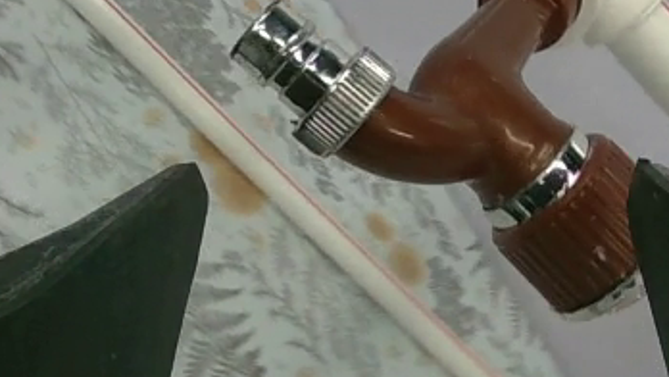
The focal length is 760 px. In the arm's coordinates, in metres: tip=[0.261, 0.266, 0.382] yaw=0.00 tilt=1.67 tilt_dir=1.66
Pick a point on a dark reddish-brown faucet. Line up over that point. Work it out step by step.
Dark reddish-brown faucet: at (550, 185)
Where the gripper would land: below the picture
Offset right in the picture ≈ 0.033 m
Offset up in the picture ≈ 0.012 m
Picture right, in the arm's axes = (cos(yaw), sin(yaw)) = (cos(0.00), sin(0.00)) = (1.000, 0.000)
Picture up, in the arm's axes = (-sin(yaw), cos(yaw)) = (0.000, 1.000)
Move = offset right × picture right + offset up × picture up = 0.033 × (1.000, 0.000) + 0.012 × (0.000, 1.000) = (0.033, 0.012) m
New position = tip + move = (0.261, 0.266) + (0.033, 0.012) = (0.294, 0.278) m
Length of the move = √(0.033² + 0.012²) = 0.035 m
Lined up to begin with (within 0.02 m)? 0.035 ≥ 0.02, so no
